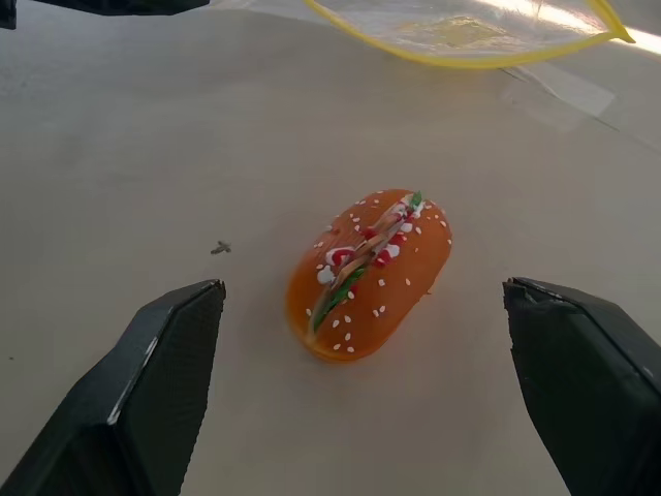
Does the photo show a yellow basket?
no

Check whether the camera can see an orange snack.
yes

